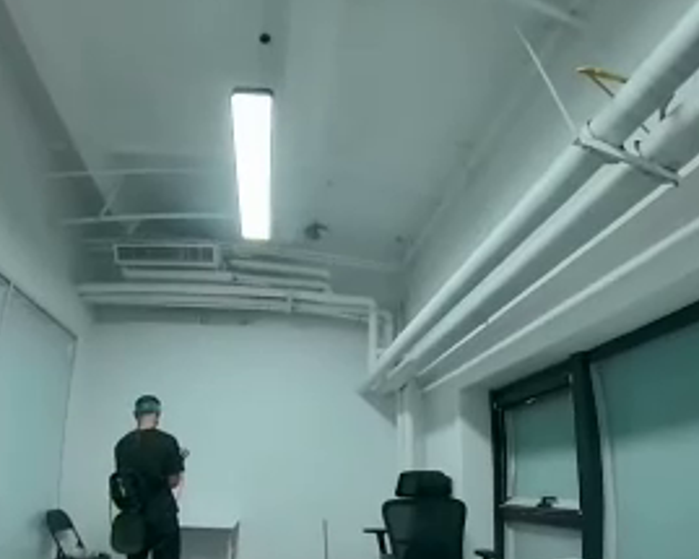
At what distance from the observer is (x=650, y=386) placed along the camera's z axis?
63.10 inches

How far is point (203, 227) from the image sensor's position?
12.157ft

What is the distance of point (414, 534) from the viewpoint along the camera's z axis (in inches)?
78.02

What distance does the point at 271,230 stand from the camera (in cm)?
287.9

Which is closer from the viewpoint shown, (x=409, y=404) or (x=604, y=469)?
(x=604, y=469)

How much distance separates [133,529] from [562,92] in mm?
3703

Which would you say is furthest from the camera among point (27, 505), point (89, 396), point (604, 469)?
point (89, 396)

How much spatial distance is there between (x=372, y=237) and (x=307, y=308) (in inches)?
35.91

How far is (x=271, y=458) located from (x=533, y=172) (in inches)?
119.82

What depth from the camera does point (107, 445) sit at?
2.970m

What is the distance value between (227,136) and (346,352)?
225.9 cm

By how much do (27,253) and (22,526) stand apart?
2.061 m

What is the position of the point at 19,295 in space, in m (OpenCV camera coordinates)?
(-2.403, -0.046, 2.423)

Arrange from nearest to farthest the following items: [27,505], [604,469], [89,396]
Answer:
[604,469]
[27,505]
[89,396]

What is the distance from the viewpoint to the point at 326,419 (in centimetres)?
358.5

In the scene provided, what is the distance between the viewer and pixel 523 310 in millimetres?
2132

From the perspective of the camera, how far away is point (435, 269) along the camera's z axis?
339.3 cm

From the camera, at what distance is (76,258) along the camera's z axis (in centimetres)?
331.8

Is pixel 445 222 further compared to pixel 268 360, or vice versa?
pixel 268 360

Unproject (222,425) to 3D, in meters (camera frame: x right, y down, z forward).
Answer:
(-1.191, 1.302, 3.344)

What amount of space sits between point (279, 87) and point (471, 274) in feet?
5.642

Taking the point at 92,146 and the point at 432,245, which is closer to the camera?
the point at 92,146

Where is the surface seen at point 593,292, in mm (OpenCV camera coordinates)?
(1118, 6, 1703)
